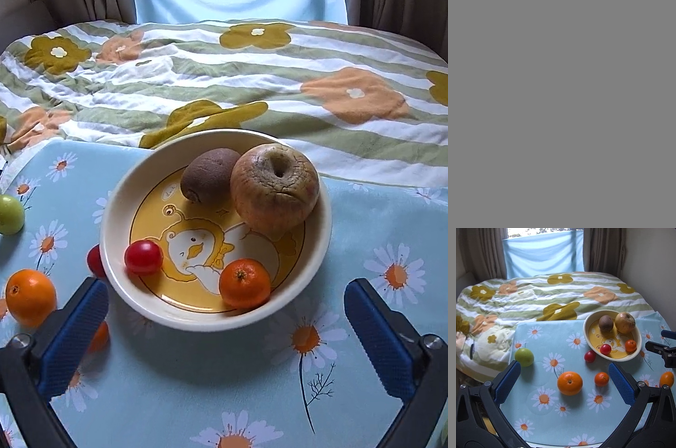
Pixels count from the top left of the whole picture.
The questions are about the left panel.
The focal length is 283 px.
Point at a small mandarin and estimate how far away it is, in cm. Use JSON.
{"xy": [244, 284], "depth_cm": 19.0}
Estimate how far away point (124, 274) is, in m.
0.220
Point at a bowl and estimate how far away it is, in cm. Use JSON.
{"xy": [320, 207], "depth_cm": 22.0}
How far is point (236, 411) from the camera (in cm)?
16.6
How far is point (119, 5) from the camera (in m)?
1.211
